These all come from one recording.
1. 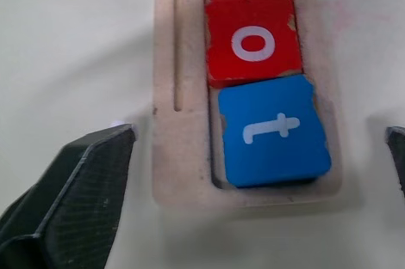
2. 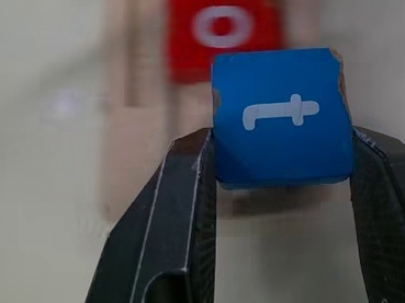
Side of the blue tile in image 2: right.
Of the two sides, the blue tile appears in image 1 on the right.
